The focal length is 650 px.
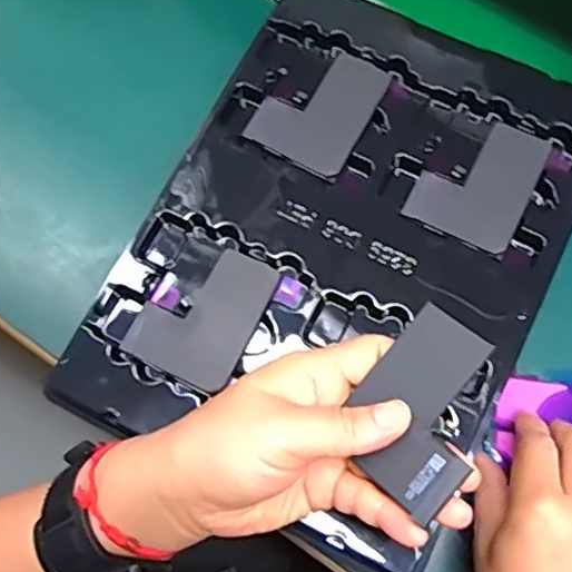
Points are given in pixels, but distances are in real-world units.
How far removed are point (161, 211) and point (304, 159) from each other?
8.7cm

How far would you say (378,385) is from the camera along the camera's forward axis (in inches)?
11.33

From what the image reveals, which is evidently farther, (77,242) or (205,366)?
(77,242)

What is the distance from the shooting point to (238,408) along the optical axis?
0.892 ft

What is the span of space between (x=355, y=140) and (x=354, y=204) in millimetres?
41

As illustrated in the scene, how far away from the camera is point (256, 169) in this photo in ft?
1.220

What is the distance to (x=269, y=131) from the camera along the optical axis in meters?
0.382

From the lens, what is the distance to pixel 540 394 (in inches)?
15.31

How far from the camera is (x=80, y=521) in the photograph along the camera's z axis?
29.4cm

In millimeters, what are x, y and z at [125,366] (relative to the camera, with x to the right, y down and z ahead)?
(-83, 42, 338)

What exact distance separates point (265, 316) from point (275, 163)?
91mm

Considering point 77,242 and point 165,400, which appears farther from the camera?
point 77,242

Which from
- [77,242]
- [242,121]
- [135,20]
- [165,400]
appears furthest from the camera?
[135,20]

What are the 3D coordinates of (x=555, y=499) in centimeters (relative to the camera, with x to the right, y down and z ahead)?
(12.8, 10.1, 30.4)

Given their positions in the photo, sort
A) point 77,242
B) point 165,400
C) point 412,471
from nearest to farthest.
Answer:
point 412,471 → point 165,400 → point 77,242

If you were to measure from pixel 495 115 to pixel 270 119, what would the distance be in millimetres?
130

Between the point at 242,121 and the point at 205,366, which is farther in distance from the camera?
the point at 242,121

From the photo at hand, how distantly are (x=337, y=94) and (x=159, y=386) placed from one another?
19.8 cm

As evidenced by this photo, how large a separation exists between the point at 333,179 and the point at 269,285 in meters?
0.073

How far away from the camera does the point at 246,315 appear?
0.350m

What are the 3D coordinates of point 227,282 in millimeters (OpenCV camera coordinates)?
(-32, -2, 357)

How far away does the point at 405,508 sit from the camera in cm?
26.9

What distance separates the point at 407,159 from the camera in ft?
1.212
